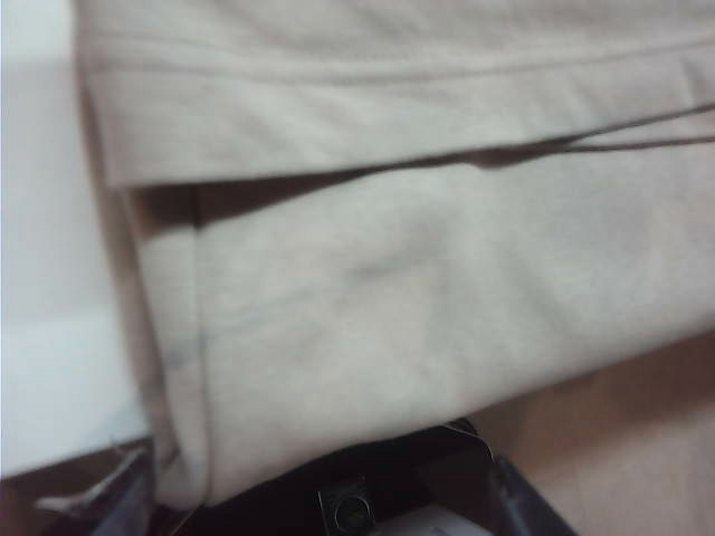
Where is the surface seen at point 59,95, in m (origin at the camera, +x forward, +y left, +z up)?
(0.108, 0.065, 0.037)

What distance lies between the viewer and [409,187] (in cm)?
12.3

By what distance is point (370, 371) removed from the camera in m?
0.111

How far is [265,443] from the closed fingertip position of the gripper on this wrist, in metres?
0.011

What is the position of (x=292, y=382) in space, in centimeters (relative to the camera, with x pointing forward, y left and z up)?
(10.1, 1.5, -2.2)

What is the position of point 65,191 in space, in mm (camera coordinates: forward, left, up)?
(107, 63, 16)

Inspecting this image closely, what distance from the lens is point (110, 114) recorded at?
0.083 meters

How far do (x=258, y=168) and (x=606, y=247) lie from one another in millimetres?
103

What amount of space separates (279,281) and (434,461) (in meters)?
0.066

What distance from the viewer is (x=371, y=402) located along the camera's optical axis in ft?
0.356

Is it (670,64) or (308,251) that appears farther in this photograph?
(670,64)

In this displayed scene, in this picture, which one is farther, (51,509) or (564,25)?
(564,25)

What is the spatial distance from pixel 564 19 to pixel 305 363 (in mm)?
121

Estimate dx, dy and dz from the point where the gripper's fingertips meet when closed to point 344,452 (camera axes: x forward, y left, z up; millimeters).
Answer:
(31, -4, -8)

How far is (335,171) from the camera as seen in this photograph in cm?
11.0

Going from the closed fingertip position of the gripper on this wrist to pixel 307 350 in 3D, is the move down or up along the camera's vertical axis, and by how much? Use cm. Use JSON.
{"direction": "up", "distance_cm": 2.1}

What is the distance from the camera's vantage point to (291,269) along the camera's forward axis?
10.7cm

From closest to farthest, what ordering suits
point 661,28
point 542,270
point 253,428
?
point 253,428, point 542,270, point 661,28

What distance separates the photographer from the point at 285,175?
4.29 inches

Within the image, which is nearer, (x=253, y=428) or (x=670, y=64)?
(x=253, y=428)

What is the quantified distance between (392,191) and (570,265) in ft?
0.188

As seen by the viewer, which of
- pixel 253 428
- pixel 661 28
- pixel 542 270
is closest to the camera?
pixel 253 428

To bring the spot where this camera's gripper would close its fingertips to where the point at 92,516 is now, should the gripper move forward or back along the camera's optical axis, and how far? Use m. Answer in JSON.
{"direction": "back", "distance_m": 0.018}

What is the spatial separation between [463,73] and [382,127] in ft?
0.099

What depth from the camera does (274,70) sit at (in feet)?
0.336

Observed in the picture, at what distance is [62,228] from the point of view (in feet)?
0.349
